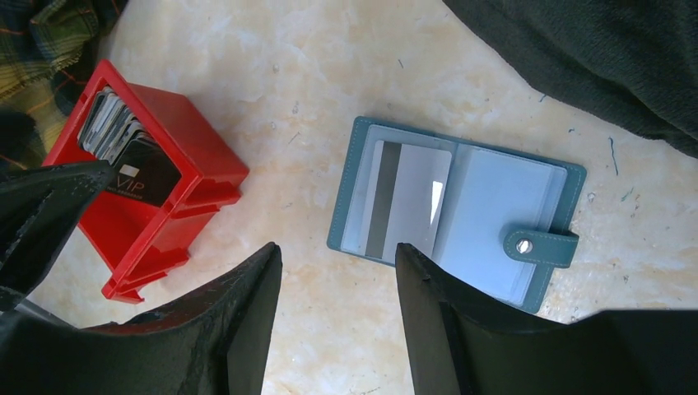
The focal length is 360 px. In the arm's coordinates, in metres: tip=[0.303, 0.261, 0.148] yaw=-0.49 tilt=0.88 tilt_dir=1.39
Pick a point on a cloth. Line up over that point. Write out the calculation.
Cloth: at (604, 53)
Where the gripper would land: (398, 222)
Gap right in the picture ≈ 0.106 m
Gap up in the picture ≈ 0.085 m
Picture right, in the arm's axes = (cos(yaw), sin(yaw)) = (cos(-0.49), sin(-0.49)) = (0.882, -0.471)
Picture up, in the arm's axes = (-sin(yaw), cos(yaw)) = (0.471, 0.882)
Move = gap right × picture right + gap up × picture up = 0.106 × (0.882, -0.471) + 0.085 × (0.471, 0.882) = (0.134, 0.025) m
Goal = tip + move = (0.303, 0.261) + (0.134, 0.025) = (0.437, 0.286) m
Distance to move = √(0.134² + 0.025²) = 0.136 m
Lined up already (within 0.02 m)? 0.136 ≥ 0.02, so no
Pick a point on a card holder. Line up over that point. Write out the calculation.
Card holder: at (500, 244)
Where the gripper would land: (398, 222)
Gap right in the picture ≈ 0.070 m
Gap up in the picture ≈ -0.012 m
Picture right, in the arm's axes = (cos(yaw), sin(yaw)) = (cos(-0.49), sin(-0.49)) = (0.882, -0.471)
Picture up, in the arm's axes = (-sin(yaw), cos(yaw)) = (0.471, 0.882)
Move = gap right × picture right + gap up × picture up = 0.070 × (0.882, -0.471) + (-0.012) × (0.471, 0.882) = (0.056, -0.044) m
Goal = tip + move = (0.303, 0.261) + (0.056, -0.044) = (0.359, 0.217) m
Distance to move = √(0.056² + (-0.044)²) = 0.071 m
Lined up already (within 0.02 m)? 0.071 ≥ 0.02, so no
